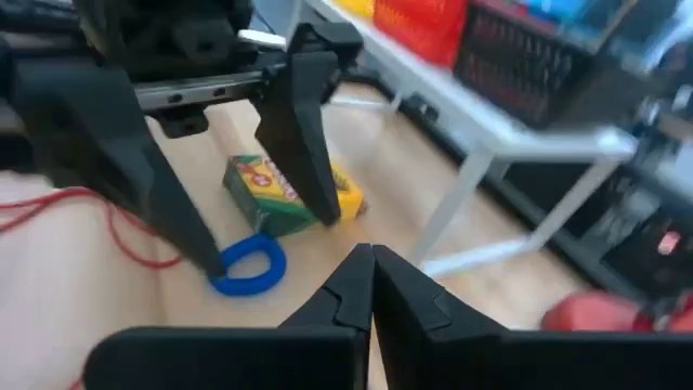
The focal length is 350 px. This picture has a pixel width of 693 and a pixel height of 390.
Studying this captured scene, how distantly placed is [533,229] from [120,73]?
1.401ft

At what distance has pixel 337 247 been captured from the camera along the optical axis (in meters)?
0.286

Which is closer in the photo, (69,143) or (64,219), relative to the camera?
(69,143)

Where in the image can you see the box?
[288, 194]

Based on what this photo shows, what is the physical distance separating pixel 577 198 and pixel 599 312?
127mm

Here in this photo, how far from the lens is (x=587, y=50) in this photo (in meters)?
0.190

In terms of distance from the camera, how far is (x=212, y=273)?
12.8cm

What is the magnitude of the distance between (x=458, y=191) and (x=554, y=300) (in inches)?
7.33

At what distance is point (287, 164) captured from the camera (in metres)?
0.178

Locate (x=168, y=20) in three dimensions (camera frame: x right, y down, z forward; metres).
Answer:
(-0.069, -0.070, 0.136)

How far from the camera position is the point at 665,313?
25.2 cm

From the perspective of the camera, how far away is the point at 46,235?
209 millimetres

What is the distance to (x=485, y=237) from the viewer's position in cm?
37.5

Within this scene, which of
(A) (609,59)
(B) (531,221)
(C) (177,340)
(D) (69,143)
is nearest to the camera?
(C) (177,340)

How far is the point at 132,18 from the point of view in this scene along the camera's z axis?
0.130 meters

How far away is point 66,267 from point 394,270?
0.207 m

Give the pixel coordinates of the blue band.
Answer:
(249,265)

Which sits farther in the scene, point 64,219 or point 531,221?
point 531,221

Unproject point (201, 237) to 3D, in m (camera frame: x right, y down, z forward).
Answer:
(-0.051, 0.014, 0.124)
